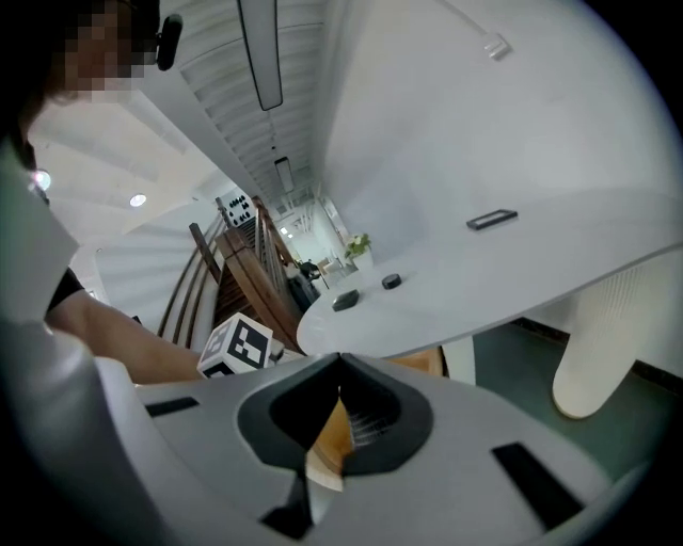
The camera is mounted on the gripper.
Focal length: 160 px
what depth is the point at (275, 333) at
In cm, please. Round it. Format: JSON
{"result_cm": 98}

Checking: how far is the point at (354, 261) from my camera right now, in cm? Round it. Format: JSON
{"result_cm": 64}

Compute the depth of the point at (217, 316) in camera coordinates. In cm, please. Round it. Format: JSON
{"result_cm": 202}

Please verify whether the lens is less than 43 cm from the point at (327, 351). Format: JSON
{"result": true}

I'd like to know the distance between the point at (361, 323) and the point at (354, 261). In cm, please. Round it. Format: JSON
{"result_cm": 35}

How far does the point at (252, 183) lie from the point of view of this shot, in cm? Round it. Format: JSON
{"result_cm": 224}

